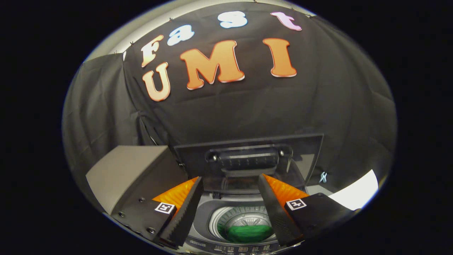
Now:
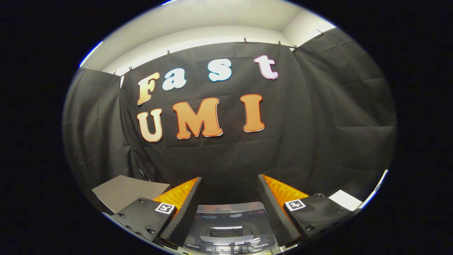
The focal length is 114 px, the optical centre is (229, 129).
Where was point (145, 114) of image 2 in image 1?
[151, 72]
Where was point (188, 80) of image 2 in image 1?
[196, 32]
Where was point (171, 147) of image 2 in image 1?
[181, 101]
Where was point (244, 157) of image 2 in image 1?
[272, 109]
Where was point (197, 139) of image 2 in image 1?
[212, 87]
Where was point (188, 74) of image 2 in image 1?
[195, 27]
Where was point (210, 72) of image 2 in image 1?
[221, 21]
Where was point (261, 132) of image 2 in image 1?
[292, 79]
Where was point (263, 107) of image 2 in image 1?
[291, 53]
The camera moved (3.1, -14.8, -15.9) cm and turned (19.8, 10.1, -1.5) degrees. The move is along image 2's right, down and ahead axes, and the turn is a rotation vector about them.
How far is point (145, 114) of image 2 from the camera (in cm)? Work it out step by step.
Same point in image 1: (151, 72)
Lens distortion: too large to triangulate
Depth by eye: about 82.9 cm
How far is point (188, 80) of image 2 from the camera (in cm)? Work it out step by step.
Same point in image 1: (196, 32)
Lens distortion: too large to triangulate
Depth by eye: about 79.7 cm
